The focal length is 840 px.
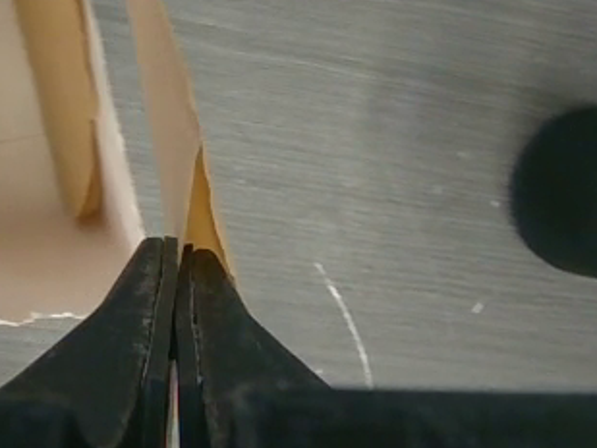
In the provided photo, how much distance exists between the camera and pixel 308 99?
1.355ft

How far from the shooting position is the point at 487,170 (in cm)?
45.4

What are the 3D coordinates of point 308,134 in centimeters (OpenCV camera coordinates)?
(0.4, -4.5, 41.8)

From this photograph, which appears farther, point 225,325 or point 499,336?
point 499,336

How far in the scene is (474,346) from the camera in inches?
18.90

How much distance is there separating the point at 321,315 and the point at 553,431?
412 millimetres

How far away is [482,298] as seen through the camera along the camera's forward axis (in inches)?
18.66

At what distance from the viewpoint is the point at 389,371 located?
1.535 feet

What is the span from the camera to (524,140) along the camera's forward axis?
17.94 inches

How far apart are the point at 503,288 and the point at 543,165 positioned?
7.3cm

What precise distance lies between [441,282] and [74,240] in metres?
0.23

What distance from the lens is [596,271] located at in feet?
1.44

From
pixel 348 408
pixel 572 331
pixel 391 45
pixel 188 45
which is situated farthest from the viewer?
pixel 572 331

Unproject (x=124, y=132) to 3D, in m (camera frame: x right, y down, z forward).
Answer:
(-0.083, -0.044, 0.389)

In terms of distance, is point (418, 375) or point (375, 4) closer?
point (375, 4)

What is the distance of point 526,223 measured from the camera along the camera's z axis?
458 mm

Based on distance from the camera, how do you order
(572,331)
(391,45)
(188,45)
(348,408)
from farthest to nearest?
(572,331) > (391,45) > (188,45) > (348,408)

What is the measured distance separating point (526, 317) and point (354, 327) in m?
0.10

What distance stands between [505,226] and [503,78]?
0.262 ft

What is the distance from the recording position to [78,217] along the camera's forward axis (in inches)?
11.23

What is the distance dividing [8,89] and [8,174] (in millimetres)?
30

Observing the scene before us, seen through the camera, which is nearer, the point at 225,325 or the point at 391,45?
the point at 225,325

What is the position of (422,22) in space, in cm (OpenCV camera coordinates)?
(6.0, -10.1, 42.1)
